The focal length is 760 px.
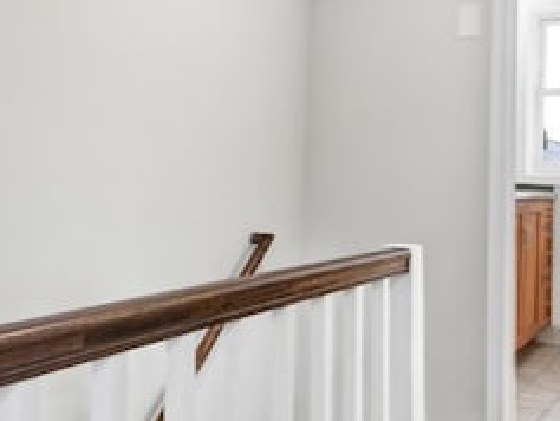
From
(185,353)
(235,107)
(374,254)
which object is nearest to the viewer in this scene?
(185,353)

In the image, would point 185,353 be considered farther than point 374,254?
No

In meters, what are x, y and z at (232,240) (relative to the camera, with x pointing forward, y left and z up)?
(2.79, 0.17, -0.11)

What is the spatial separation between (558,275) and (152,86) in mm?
3364

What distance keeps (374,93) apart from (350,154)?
266mm

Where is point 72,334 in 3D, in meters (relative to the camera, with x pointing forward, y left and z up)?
(0.98, 0.26, -0.16)

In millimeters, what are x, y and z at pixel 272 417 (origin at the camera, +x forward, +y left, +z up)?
(1448, 10, -394)

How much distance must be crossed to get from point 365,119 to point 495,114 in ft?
1.78

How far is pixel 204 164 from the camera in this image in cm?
264

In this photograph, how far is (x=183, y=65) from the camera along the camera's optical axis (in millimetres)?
2527

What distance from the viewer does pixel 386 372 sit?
1.85 metres

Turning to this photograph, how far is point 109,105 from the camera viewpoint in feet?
7.36

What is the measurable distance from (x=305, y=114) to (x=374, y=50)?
0.39 meters

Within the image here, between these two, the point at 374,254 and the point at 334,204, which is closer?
the point at 374,254

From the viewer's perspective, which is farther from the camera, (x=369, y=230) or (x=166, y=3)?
(x=369, y=230)

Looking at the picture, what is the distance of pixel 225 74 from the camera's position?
2.73 metres

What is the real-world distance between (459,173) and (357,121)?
0.48 m

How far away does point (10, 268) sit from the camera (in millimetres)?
1963

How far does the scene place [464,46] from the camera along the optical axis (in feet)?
9.34

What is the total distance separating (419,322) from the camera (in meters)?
1.93

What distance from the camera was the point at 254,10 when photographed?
9.34 feet

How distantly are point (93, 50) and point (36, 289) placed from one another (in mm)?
681

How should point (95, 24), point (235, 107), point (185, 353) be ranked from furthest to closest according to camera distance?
1. point (235, 107)
2. point (95, 24)
3. point (185, 353)
